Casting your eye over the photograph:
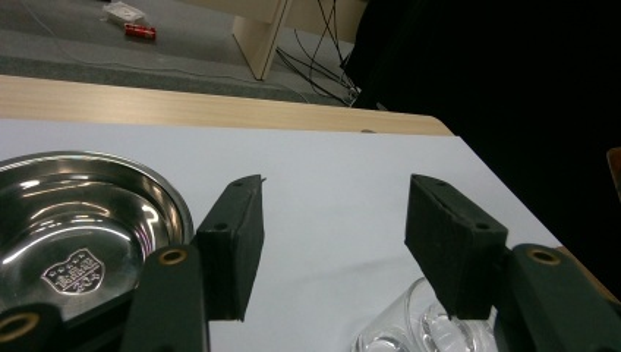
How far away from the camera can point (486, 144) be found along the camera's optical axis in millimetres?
1290

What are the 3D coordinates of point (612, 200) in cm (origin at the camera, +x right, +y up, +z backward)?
(94.9, -7.4, -98.5)

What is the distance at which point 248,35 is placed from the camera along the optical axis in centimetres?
193.9

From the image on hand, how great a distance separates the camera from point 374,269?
0.314m

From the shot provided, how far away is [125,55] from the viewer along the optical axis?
153.1cm

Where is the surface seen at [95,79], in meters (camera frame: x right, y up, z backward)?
(-0.906, 0.409, -1.334)

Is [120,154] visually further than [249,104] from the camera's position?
No

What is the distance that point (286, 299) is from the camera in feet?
0.844

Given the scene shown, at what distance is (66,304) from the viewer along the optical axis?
195 millimetres

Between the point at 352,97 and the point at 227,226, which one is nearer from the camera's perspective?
the point at 227,226

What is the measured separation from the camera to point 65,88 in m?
0.351

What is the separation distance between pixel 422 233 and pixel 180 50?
196.5 centimetres

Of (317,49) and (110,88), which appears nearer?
(110,88)

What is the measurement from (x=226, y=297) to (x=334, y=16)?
1.815m

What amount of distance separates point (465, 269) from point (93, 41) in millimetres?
1918

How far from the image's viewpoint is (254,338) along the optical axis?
0.748 ft

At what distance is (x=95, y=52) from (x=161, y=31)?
474 mm

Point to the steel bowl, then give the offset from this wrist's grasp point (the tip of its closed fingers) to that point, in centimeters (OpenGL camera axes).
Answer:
(81, 228), offset (-17.2, -2.9, -11.1)
